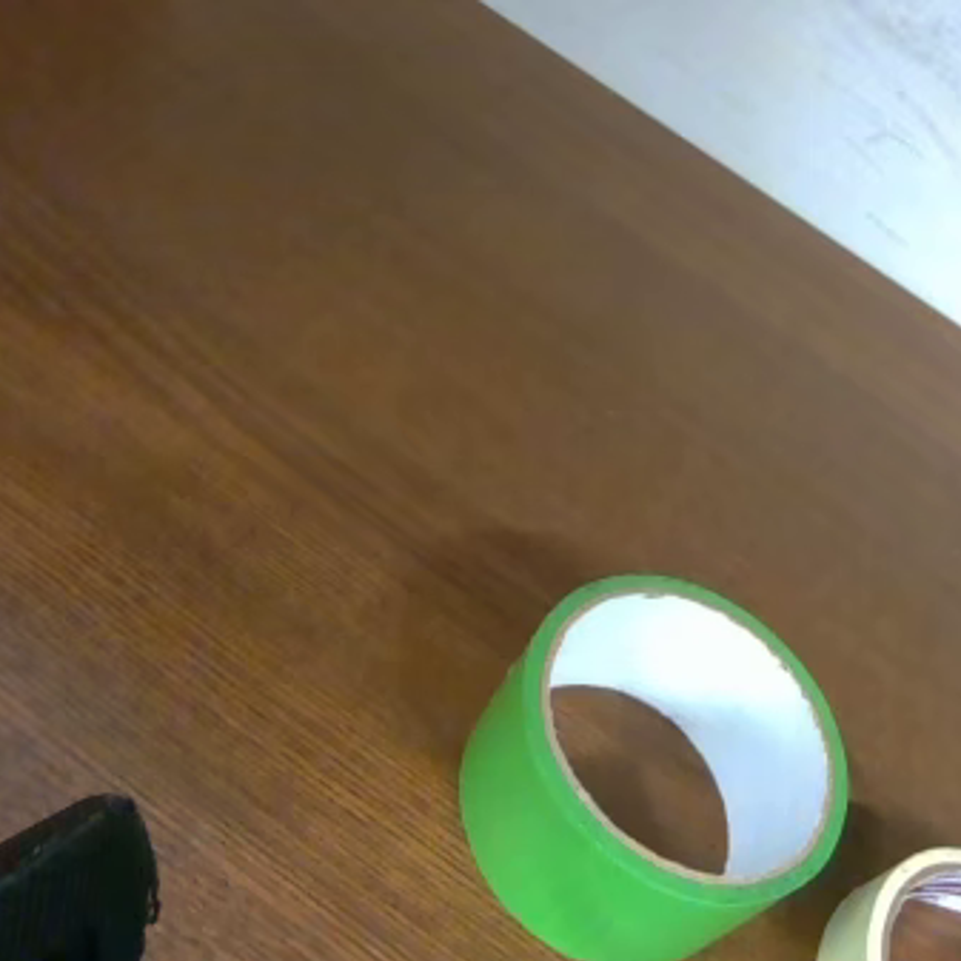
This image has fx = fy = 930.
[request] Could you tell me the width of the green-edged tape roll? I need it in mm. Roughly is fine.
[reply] Approximately 96 mm.
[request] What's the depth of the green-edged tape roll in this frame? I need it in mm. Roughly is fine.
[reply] Around 262 mm.
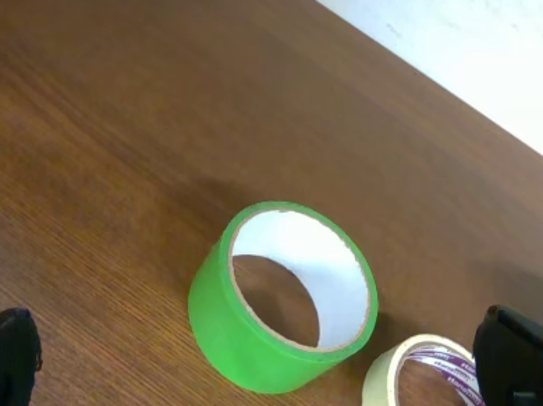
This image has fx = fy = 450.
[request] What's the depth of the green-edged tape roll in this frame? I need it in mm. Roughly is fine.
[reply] Around 262 mm.
